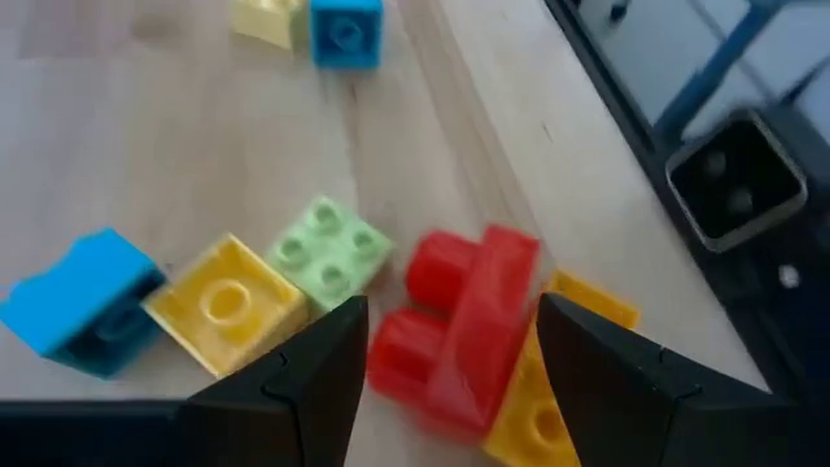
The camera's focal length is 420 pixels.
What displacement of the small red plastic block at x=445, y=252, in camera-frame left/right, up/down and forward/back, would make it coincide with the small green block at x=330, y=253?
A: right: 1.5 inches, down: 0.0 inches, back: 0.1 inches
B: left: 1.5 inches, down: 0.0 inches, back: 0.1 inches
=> B
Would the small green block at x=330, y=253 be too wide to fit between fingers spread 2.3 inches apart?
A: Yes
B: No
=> B
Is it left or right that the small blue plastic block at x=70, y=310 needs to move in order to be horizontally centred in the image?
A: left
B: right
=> B
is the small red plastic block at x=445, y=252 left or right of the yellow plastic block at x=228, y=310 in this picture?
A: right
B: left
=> A
